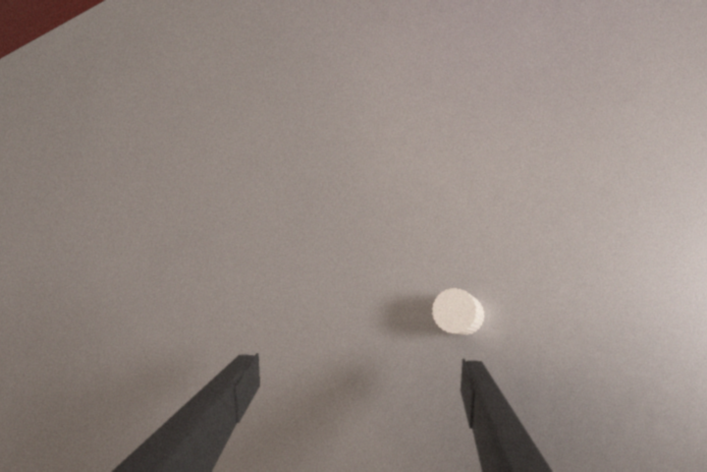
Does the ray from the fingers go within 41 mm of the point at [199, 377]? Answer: No.
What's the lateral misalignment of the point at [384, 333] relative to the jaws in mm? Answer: right by 6
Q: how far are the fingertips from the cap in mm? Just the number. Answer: 43
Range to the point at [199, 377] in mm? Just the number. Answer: 209
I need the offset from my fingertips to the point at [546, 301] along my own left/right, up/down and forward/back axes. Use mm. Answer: right by 70; up by 9; forward by 37
